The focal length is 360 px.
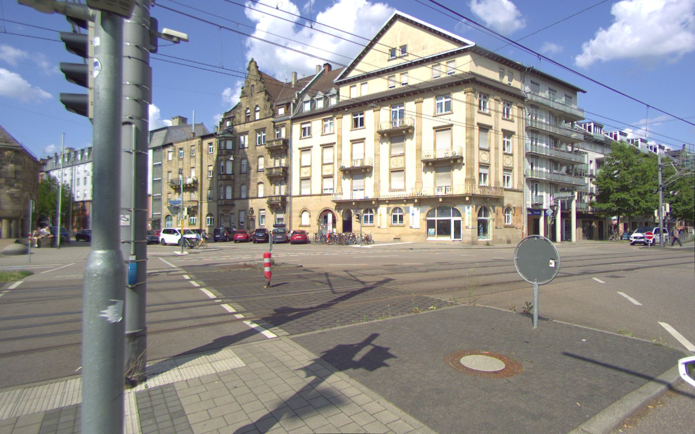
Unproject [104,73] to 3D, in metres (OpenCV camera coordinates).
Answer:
(-1.08, -0.61, 1.56)

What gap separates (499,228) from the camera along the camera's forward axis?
36966 mm

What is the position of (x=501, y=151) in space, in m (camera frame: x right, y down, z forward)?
(15.94, -6.87, 37.42)

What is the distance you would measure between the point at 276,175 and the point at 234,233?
31.7ft

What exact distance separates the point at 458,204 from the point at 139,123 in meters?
34.0

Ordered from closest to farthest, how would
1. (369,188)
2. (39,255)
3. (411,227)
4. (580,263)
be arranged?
1. (580,263)
2. (39,255)
3. (411,227)
4. (369,188)

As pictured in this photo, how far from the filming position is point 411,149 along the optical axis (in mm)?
37688

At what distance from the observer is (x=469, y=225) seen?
3437cm

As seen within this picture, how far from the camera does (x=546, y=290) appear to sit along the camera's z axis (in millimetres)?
8296

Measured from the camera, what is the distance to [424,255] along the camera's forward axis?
58.0 ft

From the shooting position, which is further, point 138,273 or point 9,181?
point 9,181

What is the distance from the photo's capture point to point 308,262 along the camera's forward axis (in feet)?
45.5

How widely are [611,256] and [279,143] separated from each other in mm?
38166

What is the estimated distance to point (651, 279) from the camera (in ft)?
32.5

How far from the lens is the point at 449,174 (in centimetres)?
3549

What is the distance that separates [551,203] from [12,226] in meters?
51.5

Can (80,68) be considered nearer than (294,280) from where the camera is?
Yes

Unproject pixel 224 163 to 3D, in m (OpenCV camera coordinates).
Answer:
(-18.58, -8.01, 52.70)

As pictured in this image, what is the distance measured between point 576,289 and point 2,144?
1324 inches

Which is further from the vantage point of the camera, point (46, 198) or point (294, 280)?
point (46, 198)

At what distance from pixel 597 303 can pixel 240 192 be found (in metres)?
49.9

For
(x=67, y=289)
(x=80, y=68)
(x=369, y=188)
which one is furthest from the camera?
(x=369, y=188)

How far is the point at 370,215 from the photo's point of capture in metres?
45.4
